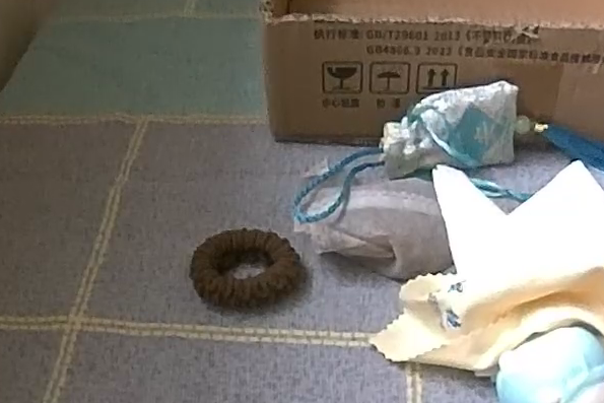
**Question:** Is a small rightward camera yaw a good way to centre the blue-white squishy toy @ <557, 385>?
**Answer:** yes

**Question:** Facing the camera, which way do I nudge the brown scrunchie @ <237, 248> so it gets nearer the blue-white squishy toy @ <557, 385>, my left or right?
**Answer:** left

